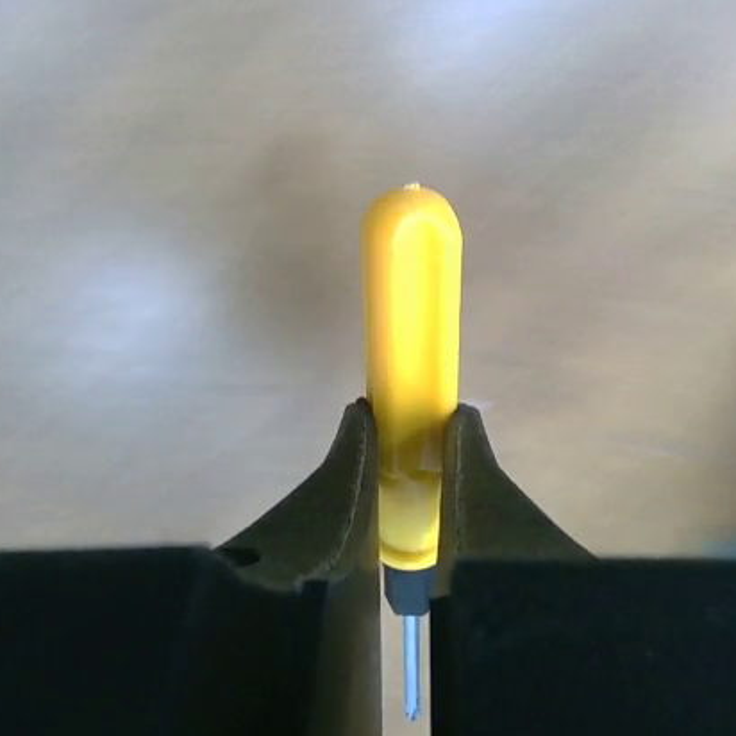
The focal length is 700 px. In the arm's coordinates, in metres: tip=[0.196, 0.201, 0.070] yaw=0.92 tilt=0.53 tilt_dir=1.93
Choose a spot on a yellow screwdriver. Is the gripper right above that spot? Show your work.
Yellow screwdriver: pixel (411, 229)
Going straight down, the gripper lands at: (370, 326)
Gap right in the picture ≈ -0.006 m, after correcting for the viewing angle (in raw pixels, the point is right of the landing spot)
Gap up in the picture ≈ 0.049 m
Picture right, in the arm's axes = (cos(yaw), sin(yaw)) = (cos(0.92), sin(0.92)) = (0.606, 0.796)
Picture up, in the arm's axes = (-sin(yaw), cos(yaw)) = (-0.796, 0.606)
Move = gap right × picture right + gap up × picture up = -0.006 × (0.606, 0.796) + 0.049 × (-0.796, 0.606) = (-0.043, 0.025) m
Goal = tip + move = (0.196, 0.201) + (-0.043, 0.025) = (0.153, 0.226) m
Distance to move = √((-0.043)² + 0.025²) = 0.050 m
Lined up (within 0.02 m)? 0.050 ≥ 0.02, so no
